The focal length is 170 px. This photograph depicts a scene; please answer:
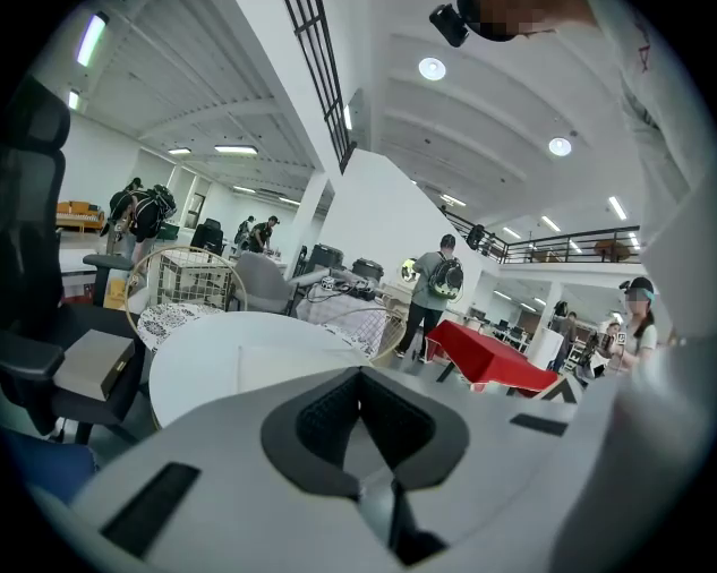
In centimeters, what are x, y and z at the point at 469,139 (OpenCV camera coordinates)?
(346.7, -460.0, 376.5)

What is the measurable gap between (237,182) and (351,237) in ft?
14.845

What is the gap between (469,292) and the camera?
3.788 metres

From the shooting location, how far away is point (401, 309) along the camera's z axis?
363.9 centimetres

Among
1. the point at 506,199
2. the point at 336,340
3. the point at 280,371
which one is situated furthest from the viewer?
the point at 506,199

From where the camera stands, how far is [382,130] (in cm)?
471.5

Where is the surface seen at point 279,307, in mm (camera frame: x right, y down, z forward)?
(-572, 152, 1166)

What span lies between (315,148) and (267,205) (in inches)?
148.32

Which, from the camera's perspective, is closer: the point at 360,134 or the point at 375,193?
the point at 375,193

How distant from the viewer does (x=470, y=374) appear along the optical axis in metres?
0.778

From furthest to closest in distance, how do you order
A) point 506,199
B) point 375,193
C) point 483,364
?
point 506,199, point 375,193, point 483,364

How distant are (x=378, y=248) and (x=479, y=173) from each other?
533.3 cm

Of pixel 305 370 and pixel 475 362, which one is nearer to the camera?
pixel 305 370

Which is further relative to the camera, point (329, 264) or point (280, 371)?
point (329, 264)

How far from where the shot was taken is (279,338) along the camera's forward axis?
0.468m

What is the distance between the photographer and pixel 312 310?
1328 mm

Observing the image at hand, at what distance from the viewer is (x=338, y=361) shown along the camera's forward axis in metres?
0.314

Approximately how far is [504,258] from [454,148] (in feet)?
14.155

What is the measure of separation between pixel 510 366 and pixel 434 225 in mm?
3617

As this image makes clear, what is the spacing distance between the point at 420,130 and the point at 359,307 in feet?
20.705

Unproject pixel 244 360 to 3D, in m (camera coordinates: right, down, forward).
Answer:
(-0.166, 0.108, 0.211)

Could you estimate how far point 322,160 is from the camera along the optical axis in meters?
2.505

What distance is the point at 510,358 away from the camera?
0.735 metres
